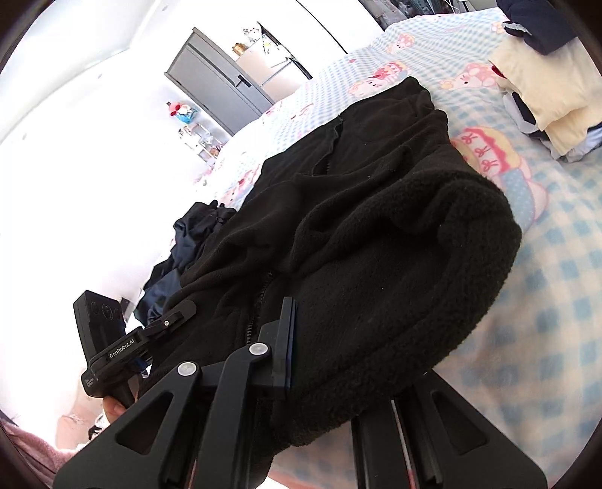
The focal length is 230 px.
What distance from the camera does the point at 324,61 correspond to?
1.601m

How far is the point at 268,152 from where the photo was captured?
792mm

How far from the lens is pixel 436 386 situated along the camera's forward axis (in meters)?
0.055

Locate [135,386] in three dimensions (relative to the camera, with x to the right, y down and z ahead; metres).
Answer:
(-0.174, 0.145, 0.165)

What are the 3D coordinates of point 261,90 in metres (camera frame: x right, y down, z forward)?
(-0.426, -1.694, 2.063)

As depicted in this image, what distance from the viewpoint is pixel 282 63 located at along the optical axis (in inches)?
67.62

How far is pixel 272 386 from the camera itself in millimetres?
67

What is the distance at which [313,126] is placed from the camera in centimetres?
66.2

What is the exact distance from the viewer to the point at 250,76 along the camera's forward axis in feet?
6.307

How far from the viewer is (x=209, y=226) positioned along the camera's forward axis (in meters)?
0.645

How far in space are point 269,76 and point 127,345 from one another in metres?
2.522

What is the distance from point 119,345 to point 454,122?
493 millimetres

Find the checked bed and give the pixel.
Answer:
(557, 286)
